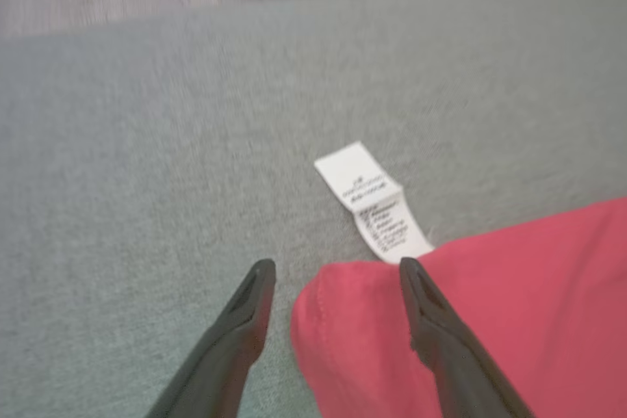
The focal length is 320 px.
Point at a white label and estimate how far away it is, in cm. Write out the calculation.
Location: (375, 202)
Opposite edges: (353, 219), (401, 186)
Size in the image = sqrt((401 - 353)^2 + (219 - 186)^2) = 58 px
Actual size ≈ 2.9 cm
Depth = focal length * actual size / size in the image = 320 * 2.9 / 58 = 16.0 cm
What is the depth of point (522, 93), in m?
0.18
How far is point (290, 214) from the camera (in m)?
0.14
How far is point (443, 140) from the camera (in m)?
0.17
